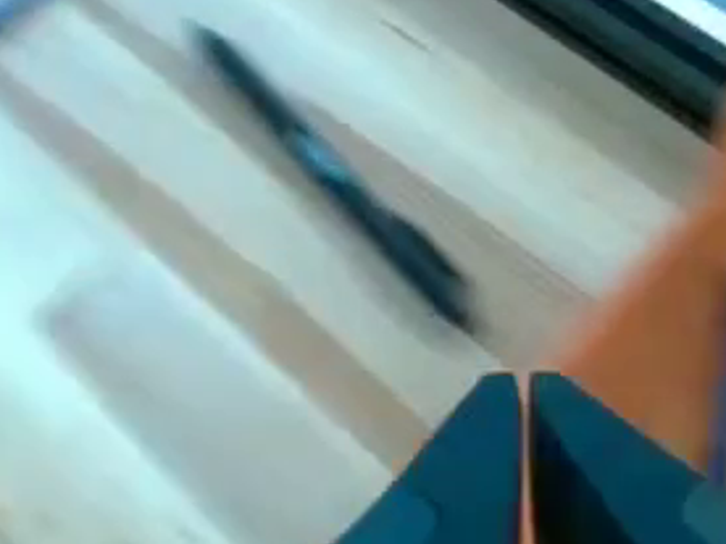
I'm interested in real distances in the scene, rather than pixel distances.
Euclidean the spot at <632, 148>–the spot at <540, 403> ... 0.194 m
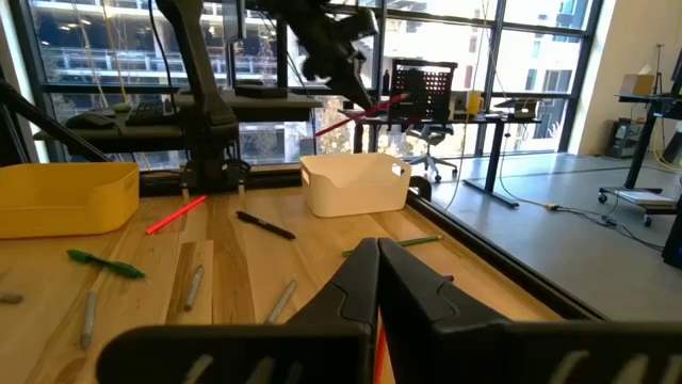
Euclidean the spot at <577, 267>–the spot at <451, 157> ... 2.138 m
